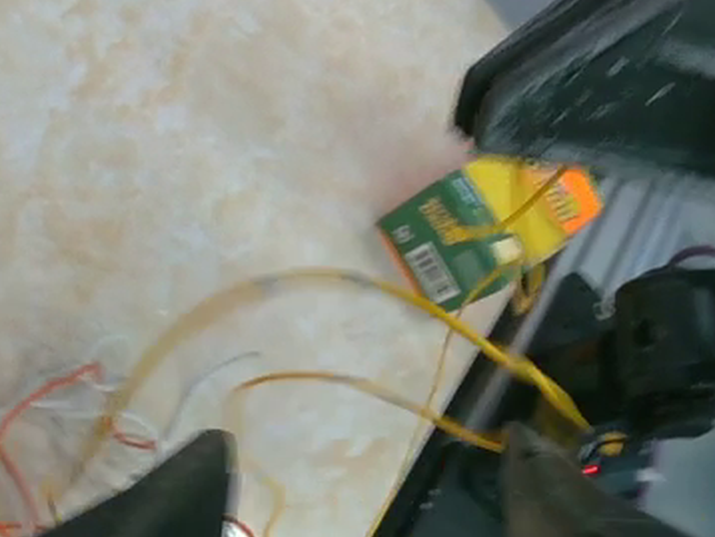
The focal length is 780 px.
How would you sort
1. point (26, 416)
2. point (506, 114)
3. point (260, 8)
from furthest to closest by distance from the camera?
point (260, 8) > point (26, 416) > point (506, 114)

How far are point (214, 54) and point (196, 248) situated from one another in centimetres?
12.4

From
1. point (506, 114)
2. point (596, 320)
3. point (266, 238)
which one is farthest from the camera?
point (596, 320)

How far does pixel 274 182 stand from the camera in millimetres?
457

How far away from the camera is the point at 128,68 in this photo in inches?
16.90

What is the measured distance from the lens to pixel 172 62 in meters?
0.45

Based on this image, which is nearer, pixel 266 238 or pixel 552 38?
pixel 552 38

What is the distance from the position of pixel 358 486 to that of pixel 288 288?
0.379 ft

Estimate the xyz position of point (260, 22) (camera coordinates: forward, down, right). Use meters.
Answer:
(0.494, -0.149, -0.059)

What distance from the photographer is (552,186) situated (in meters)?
0.49

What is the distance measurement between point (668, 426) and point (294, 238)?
231mm

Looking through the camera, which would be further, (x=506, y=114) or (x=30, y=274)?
(x=30, y=274)

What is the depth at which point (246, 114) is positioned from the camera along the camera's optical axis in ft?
1.52

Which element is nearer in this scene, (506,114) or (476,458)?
(506,114)

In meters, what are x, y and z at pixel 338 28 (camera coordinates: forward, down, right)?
(0.530, -0.156, -0.013)

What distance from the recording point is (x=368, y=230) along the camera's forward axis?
48.4 centimetres

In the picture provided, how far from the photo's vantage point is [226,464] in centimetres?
14.0

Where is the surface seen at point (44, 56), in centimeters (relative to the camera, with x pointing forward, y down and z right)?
(40.4, -10.6, -15.8)

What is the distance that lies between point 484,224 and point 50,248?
0.23 metres

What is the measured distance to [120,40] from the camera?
43.3 centimetres

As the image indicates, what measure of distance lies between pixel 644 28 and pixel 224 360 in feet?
0.98

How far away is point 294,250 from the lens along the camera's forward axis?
448mm

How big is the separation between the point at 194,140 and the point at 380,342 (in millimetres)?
155
